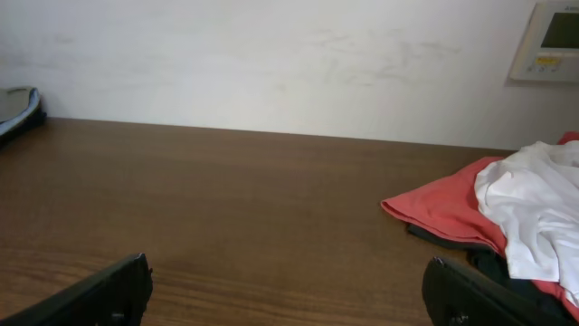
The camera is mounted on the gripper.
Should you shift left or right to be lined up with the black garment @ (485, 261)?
right

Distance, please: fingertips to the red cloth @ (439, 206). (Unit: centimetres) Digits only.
37.0

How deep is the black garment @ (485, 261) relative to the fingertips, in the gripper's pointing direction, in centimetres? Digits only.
17.5

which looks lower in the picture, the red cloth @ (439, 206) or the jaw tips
the jaw tips

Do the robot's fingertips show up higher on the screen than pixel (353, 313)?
yes

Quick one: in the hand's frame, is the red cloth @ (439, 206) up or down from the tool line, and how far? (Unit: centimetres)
down 15.1

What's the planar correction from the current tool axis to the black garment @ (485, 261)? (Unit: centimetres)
right 21.7 / down 16.1

